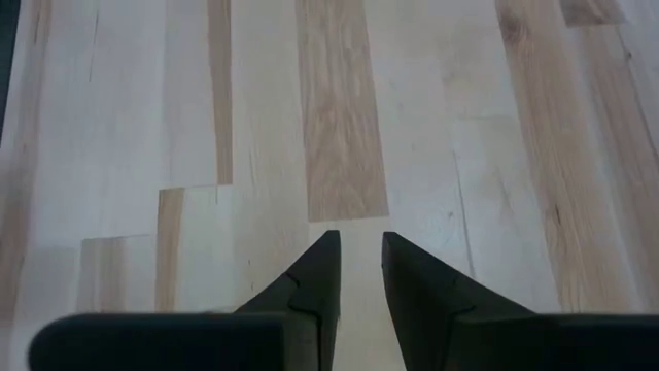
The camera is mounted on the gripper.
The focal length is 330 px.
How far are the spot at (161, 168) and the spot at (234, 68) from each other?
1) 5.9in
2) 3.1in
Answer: 2) 3.1in
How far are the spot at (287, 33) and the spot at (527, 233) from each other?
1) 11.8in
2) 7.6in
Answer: 2) 7.6in
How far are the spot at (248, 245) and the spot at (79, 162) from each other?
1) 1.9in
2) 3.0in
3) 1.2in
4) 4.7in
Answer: 4) 4.7in
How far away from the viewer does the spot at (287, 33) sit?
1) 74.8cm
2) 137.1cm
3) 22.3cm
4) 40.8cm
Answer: 3) 22.3cm
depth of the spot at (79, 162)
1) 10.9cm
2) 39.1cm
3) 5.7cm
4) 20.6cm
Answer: 4) 20.6cm
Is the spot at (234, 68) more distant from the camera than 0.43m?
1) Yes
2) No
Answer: 2) No
